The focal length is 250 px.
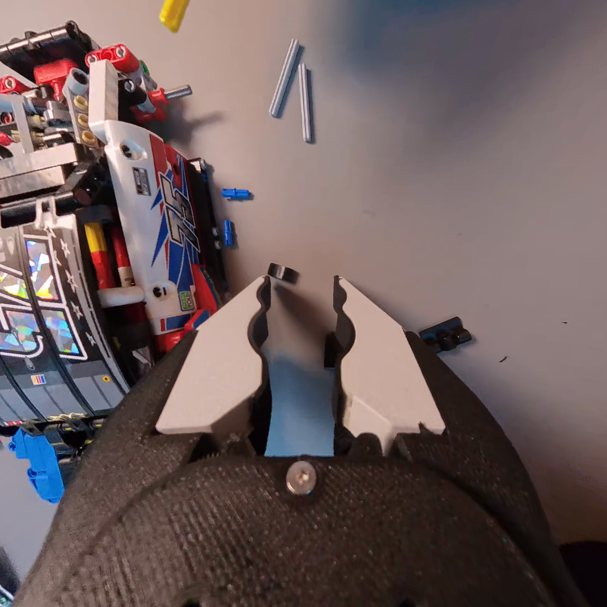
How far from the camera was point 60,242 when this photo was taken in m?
0.094

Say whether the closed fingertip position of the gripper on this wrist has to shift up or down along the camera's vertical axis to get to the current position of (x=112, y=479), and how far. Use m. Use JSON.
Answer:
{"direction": "down", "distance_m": 0.051}

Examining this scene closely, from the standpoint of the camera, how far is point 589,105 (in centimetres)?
13.3

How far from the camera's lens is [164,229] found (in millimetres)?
123

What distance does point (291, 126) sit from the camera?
0.149m

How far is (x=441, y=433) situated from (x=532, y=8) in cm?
21.2

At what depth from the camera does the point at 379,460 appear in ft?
0.175

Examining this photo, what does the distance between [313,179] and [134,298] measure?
0.114 m

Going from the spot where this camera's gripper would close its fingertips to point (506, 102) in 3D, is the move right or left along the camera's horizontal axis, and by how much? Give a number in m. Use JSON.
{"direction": "right", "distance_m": 0.109}

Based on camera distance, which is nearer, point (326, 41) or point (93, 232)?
point (93, 232)

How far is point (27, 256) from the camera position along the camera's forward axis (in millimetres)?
96

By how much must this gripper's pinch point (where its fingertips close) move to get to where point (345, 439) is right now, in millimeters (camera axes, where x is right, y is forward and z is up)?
(27, 12, -102)

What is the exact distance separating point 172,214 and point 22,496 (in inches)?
9.92

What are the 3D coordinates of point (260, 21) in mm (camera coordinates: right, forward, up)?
(-24, 144, 159)

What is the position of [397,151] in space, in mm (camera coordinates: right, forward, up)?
(53, 145, 86)

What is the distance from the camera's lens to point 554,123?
0.444 ft

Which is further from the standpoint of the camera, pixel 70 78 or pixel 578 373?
pixel 578 373

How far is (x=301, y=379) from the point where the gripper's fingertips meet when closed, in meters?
0.065

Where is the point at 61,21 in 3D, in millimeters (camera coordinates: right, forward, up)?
(-146, 154, 171)

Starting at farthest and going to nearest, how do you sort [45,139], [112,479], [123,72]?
[123,72] > [45,139] > [112,479]

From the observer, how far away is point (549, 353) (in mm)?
148

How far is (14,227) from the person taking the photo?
9.7cm

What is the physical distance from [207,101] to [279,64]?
0.154 feet

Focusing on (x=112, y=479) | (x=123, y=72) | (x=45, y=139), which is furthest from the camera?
(x=123, y=72)

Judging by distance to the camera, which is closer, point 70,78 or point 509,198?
point 70,78

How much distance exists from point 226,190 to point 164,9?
8.8 cm

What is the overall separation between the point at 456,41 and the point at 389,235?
4.13 inches
